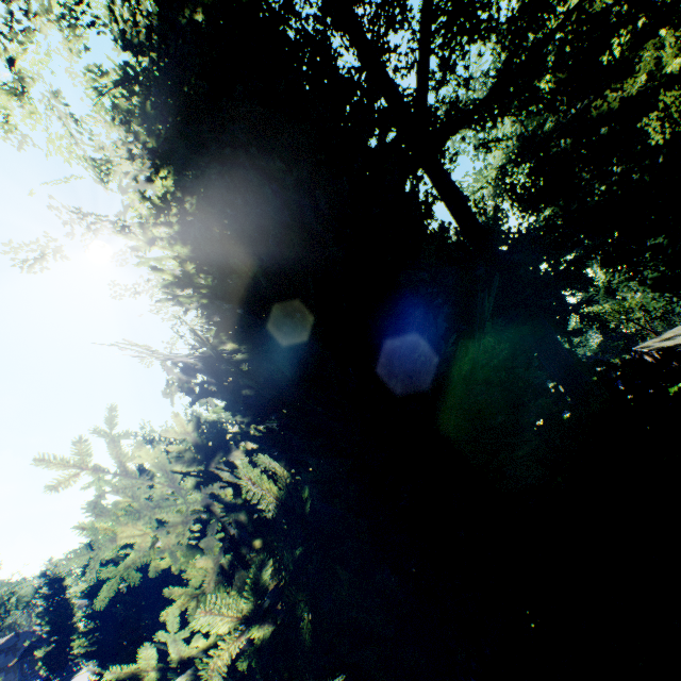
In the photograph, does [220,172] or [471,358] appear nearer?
[471,358]

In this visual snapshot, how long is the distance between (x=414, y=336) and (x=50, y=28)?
982cm

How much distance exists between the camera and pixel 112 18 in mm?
5750

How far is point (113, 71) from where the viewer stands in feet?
25.4

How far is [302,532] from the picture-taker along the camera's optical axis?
2.76 metres

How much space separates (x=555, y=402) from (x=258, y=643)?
25.2 ft

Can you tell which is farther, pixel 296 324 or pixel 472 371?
pixel 296 324

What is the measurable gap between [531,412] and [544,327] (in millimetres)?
2198

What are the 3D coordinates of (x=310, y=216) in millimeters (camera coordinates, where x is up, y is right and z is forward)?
(2224, -544, 6109)

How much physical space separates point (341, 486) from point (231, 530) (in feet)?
6.54

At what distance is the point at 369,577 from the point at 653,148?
33.0 metres

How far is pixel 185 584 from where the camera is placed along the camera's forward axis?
19422 mm

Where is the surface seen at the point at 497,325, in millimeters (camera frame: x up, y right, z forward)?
(119, 1209, 2623)

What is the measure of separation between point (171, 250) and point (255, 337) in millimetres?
2532

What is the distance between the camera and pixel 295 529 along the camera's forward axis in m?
2.66

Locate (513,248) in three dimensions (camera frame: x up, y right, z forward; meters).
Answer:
(7.20, 13.52, 26.62)

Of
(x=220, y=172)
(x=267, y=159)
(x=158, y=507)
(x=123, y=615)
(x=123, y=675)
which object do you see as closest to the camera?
(x=123, y=675)

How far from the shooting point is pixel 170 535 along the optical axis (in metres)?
4.82

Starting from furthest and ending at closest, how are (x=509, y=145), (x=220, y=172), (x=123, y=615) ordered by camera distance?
(x=509, y=145)
(x=123, y=615)
(x=220, y=172)

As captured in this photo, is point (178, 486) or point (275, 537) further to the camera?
point (178, 486)

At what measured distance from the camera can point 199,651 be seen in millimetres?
4457

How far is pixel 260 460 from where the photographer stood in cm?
282

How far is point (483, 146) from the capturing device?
26.2 ft
